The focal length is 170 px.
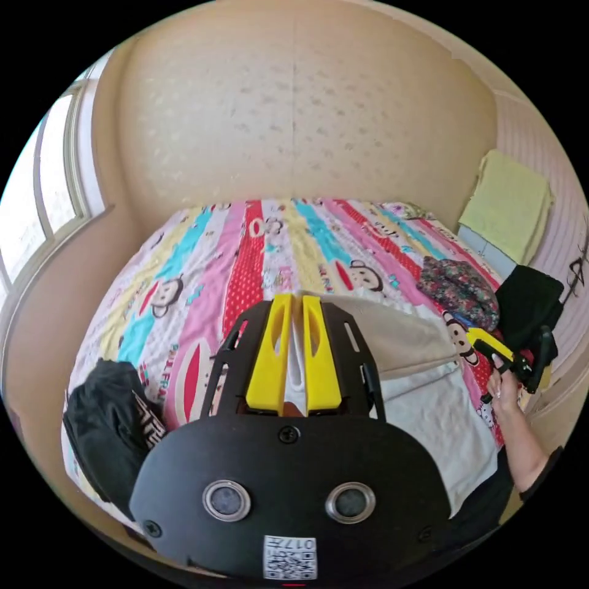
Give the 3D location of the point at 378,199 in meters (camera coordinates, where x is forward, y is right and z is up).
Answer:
(1.101, 0.620, 0.777)

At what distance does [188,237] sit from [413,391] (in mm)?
983

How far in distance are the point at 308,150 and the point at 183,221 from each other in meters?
0.874

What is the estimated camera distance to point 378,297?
0.462 m

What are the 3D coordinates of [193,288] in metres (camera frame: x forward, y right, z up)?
(0.467, -0.310, 0.040)

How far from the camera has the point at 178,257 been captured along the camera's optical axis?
0.582 meters

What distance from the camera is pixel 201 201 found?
954 mm

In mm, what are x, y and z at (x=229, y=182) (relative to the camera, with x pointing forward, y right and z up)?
(912, -435, 764)

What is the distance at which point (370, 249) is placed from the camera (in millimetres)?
672

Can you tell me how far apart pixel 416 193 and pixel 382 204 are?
0.383 meters

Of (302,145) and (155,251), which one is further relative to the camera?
(302,145)

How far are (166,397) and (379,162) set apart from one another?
1.579 metres

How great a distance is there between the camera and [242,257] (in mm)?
570

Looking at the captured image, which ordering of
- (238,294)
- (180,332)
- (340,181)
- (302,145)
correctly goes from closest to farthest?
(180,332), (238,294), (302,145), (340,181)

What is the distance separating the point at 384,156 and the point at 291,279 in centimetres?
120.9

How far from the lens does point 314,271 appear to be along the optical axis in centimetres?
51.5

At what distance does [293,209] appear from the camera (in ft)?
2.978

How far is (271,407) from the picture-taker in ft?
0.197

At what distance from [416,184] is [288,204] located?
1067mm

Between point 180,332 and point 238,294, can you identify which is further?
point 238,294

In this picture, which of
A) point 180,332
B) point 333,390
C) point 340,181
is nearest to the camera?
point 333,390

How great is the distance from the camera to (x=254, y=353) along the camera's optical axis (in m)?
0.080

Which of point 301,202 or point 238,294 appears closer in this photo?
point 238,294
